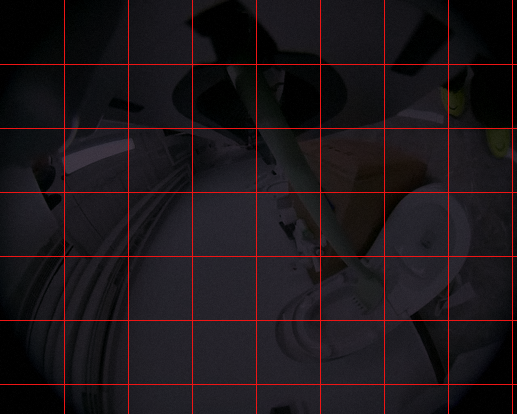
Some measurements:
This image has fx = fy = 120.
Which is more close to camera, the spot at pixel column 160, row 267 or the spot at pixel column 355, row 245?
spot at pixel column 355, row 245
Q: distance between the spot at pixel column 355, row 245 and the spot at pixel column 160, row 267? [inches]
67.8
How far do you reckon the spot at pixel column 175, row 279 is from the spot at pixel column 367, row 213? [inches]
59.4
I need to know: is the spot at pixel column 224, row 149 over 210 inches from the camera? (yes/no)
No
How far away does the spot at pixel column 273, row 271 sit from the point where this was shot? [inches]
35.5
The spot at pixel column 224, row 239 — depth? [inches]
48.7
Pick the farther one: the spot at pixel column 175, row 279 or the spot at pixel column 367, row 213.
spot at pixel column 175, row 279
